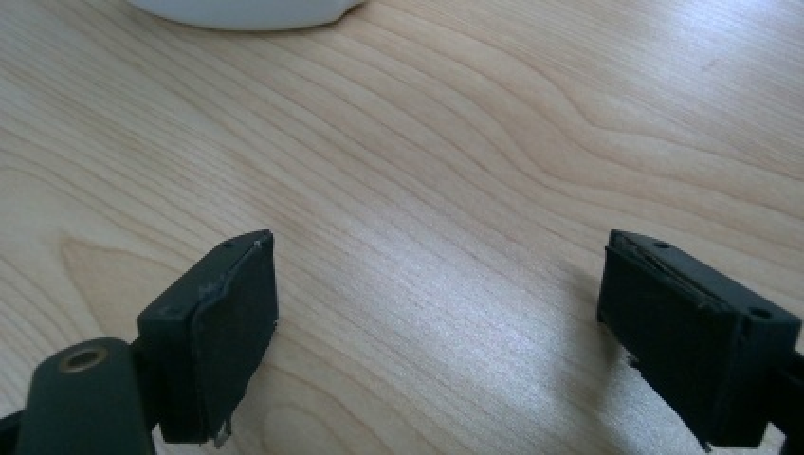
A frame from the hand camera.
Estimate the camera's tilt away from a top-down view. 25 deg
